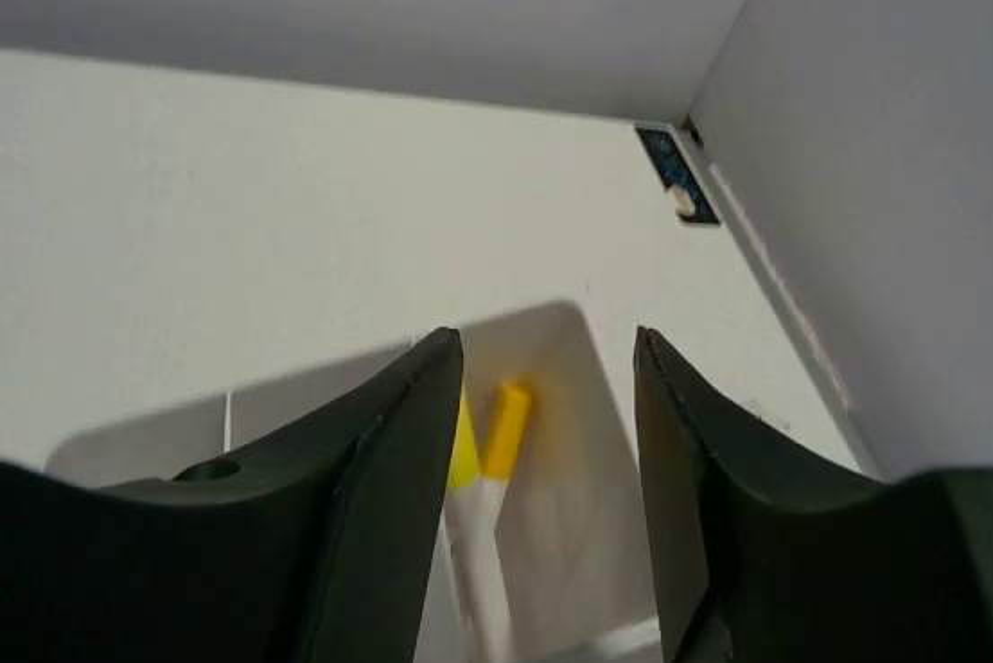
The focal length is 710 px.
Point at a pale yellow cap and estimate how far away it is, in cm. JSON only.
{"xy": [512, 401], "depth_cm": 22.8}
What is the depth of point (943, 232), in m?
0.396
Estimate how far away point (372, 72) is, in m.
0.520
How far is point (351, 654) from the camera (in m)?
0.080
